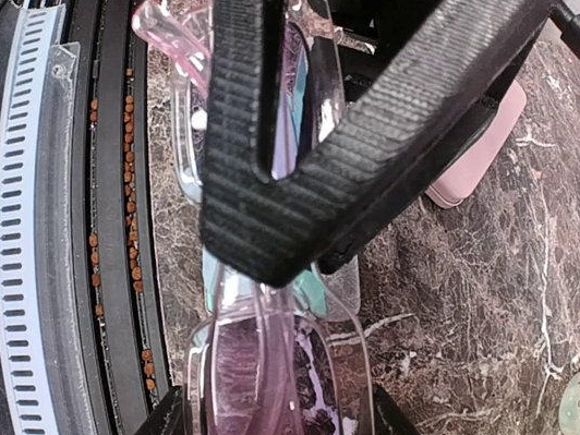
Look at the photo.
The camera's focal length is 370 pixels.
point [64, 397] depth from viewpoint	20.4 centimeters
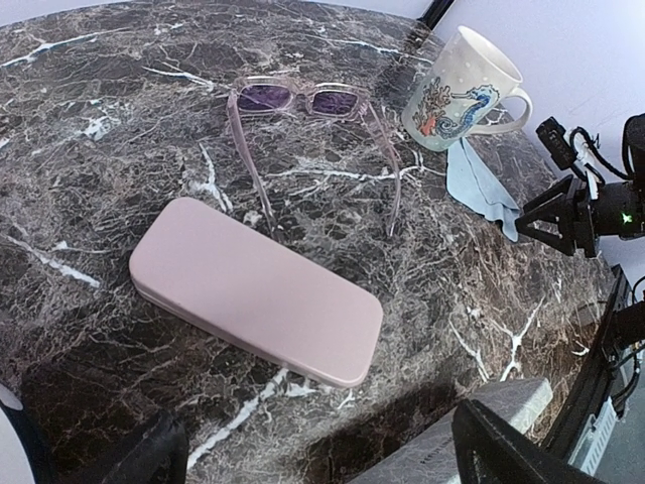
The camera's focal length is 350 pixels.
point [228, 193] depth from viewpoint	26.4 centimeters
